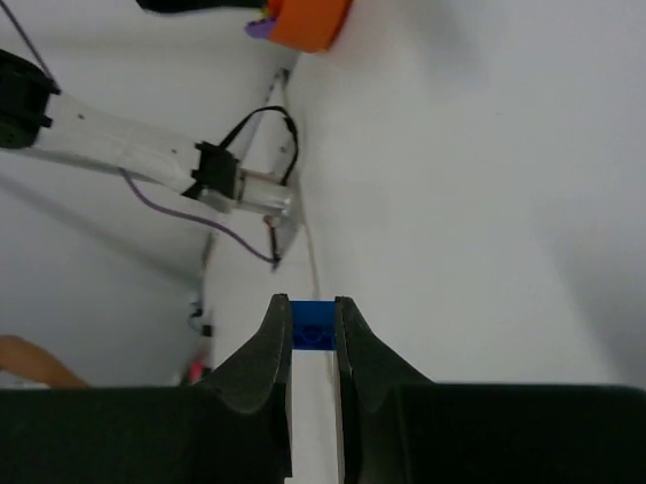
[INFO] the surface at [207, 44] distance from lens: 878 millimeters
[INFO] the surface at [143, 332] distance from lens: 1560 millimeters
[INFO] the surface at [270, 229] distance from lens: 759 millimeters
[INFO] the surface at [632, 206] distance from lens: 236 millimeters
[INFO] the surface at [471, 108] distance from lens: 367 millimeters
